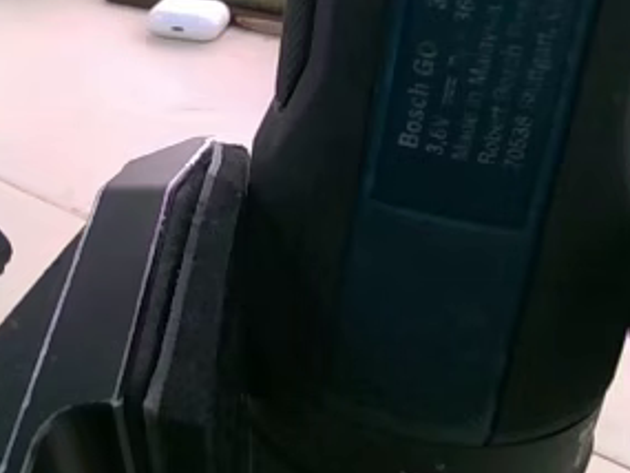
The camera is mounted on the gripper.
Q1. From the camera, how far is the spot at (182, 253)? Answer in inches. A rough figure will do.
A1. 3 in

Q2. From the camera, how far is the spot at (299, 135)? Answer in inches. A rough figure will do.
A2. 3 in

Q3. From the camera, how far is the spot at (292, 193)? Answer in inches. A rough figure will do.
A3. 3 in

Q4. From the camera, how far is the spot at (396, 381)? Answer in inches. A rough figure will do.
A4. 3 in

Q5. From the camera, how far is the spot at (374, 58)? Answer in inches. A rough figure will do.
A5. 3 in

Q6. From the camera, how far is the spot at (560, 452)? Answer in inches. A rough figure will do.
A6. 3 in

